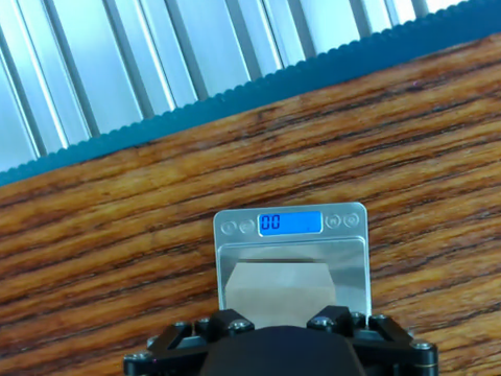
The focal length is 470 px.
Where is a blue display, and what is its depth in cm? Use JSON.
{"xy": [290, 221], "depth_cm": 32.2}
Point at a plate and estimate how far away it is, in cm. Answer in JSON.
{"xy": [351, 260], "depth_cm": 32.3}
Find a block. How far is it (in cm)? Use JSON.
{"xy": [279, 284], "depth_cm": 24.0}
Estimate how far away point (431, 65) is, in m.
0.325
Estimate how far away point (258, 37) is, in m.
0.324
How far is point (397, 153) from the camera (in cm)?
33.0
